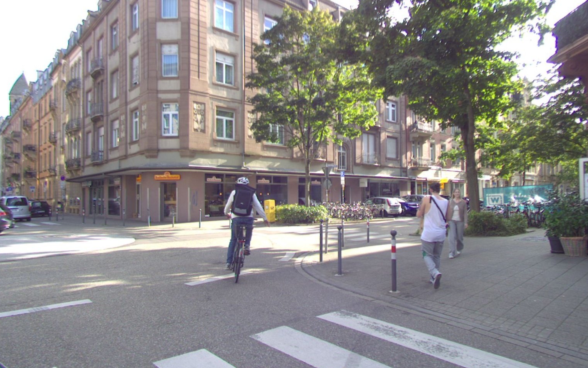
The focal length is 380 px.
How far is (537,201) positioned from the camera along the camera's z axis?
19.1 metres

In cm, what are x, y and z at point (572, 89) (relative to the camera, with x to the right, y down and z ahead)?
(2311, -758, 3102)

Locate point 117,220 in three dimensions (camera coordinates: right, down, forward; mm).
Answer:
(-11589, 2342, 25859)

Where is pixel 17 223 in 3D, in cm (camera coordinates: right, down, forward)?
(-1113, 154, 1594)

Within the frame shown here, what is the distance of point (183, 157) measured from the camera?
924 inches

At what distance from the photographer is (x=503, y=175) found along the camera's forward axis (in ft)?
150

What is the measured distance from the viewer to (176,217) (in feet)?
76.0

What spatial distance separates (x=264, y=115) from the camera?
23787 mm

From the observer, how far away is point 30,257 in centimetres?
929

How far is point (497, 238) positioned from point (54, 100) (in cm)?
4894

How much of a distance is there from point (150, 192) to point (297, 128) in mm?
9596

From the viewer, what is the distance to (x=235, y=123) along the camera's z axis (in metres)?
25.8

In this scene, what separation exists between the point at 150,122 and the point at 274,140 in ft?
24.9

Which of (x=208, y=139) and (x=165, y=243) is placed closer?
(x=165, y=243)

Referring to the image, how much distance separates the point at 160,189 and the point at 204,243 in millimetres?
12430

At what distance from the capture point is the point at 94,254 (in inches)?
386

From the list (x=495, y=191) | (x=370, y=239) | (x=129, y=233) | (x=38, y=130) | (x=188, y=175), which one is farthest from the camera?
(x=38, y=130)

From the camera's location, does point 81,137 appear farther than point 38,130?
No

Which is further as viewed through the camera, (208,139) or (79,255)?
(208,139)

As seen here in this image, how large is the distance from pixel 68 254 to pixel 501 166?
50.7 meters

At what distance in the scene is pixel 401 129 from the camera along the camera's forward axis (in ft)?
125

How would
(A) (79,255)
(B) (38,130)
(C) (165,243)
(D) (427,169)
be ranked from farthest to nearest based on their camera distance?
1. (B) (38,130)
2. (D) (427,169)
3. (C) (165,243)
4. (A) (79,255)

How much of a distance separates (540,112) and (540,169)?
126 feet
